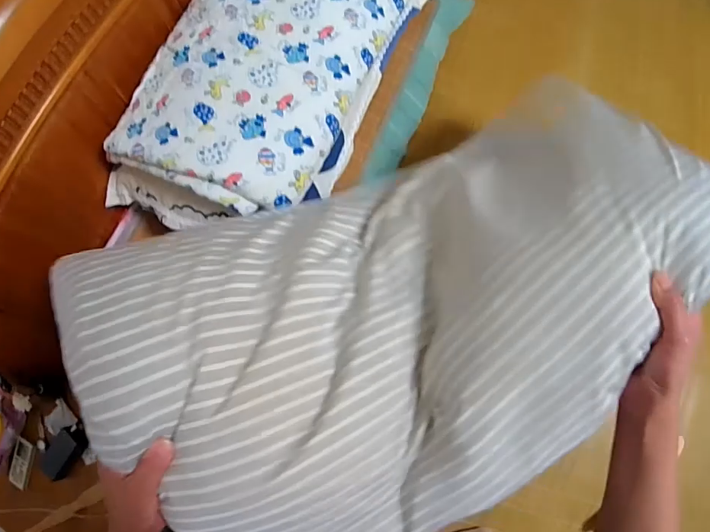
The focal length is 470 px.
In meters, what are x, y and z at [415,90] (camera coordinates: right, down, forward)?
(0.119, -0.334, 0.850)

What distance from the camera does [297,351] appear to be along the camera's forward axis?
1.239 feet

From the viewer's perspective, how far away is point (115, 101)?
66.0cm

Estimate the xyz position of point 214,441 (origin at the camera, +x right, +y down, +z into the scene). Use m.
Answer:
(-0.110, 0.143, 0.346)

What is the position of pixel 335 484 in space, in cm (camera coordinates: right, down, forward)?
(-1.4, 17.3, 34.2)

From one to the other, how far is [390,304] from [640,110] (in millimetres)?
915

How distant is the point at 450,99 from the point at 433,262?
1.855ft

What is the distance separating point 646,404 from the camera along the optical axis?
31.5 centimetres

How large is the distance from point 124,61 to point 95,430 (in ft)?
1.910

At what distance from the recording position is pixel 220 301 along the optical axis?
37.3cm

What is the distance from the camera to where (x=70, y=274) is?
1.289ft

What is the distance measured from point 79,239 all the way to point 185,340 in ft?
1.793

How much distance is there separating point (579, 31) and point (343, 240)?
0.901 m

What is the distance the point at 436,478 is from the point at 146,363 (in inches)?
9.78

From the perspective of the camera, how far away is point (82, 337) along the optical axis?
0.343 m

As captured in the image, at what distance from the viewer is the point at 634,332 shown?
12.19 inches

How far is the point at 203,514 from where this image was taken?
1.110 ft

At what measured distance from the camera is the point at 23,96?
497 mm
